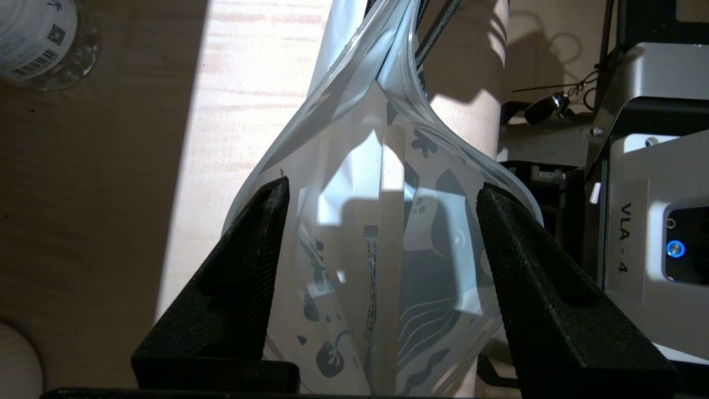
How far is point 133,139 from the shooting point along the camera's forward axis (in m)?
0.236

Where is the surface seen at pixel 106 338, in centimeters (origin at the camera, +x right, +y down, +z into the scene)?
(-15.6, 8.4, 22.6)

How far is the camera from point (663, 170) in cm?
27.6

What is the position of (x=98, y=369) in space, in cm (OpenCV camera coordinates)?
(-16.0, 10.3, 22.5)

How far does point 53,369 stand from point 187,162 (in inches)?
6.04

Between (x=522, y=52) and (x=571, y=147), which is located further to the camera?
(x=522, y=52)

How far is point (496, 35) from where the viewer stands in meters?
0.242

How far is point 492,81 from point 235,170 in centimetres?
18.0

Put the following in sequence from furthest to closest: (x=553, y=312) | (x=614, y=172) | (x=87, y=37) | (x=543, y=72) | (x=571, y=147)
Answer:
(x=543, y=72), (x=571, y=147), (x=614, y=172), (x=87, y=37), (x=553, y=312)

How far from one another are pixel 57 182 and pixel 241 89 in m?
0.135

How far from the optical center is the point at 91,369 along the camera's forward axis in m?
0.225

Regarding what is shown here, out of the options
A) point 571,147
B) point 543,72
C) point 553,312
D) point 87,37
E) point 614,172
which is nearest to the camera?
point 553,312

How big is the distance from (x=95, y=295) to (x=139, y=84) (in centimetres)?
14.0

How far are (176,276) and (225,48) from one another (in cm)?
15.3

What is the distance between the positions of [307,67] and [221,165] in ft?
0.280

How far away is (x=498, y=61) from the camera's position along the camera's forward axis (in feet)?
0.795

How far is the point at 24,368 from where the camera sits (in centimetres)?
21.1

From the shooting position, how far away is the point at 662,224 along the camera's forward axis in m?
0.283

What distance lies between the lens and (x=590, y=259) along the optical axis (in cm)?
35.5

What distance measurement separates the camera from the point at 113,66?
0.788 feet

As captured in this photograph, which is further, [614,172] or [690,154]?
[614,172]

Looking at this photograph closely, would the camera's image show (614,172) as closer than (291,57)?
No

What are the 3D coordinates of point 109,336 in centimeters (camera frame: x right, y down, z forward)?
(-15.4, 8.2, 22.6)
